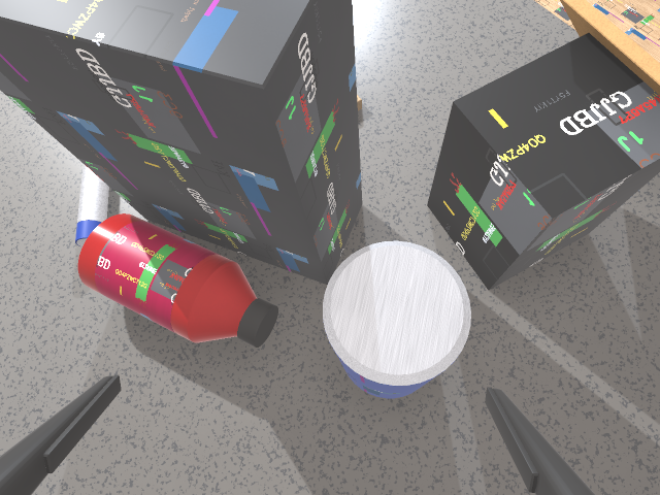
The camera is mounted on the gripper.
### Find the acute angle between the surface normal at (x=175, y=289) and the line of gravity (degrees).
12

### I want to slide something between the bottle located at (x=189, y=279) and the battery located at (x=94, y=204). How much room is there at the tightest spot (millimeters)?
30

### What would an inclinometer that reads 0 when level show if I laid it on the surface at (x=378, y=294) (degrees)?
0

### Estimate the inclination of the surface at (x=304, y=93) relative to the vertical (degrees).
0

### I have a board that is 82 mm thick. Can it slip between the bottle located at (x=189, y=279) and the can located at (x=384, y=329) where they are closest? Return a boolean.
False

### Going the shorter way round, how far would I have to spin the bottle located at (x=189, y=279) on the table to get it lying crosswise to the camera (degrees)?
26

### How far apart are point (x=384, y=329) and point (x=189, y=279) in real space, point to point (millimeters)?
141

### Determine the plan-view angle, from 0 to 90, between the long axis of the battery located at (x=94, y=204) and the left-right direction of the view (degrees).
82

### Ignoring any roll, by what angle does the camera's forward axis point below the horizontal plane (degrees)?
67

